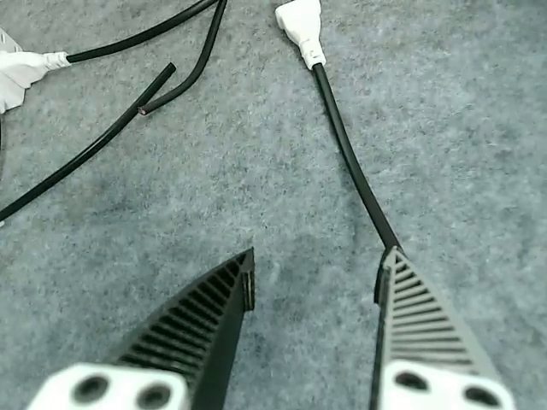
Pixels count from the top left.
<question>Is the grey counter at x=255, y=171 nearer the camera than pixel x=316, y=328, or is it the reverse?</question>
<answer>Pixel x=316, y=328</answer>
<question>Is the white plug at x=301, y=24 more than 0.4 m from where the picture was taken?</question>
<answer>Nope</answer>
<question>Between pixel x=293, y=359 and pixel x=342, y=49, what's closest to the camera?</question>
<answer>Pixel x=293, y=359</answer>
<question>When you look at this photo, can you tell me which of the two, pixel x=399, y=48 or pixel x=451, y=184, is positioned farther away from the camera that took it?</question>
<answer>Pixel x=399, y=48</answer>
<question>quick q: pixel x=395, y=375 farther from cam than pixel x=520, y=34?</question>
<answer>Nope</answer>
<question>how far apart the white plug at x=301, y=24 and pixel x=293, y=359
(in meters)</question>
<answer>About 0.162 m</answer>
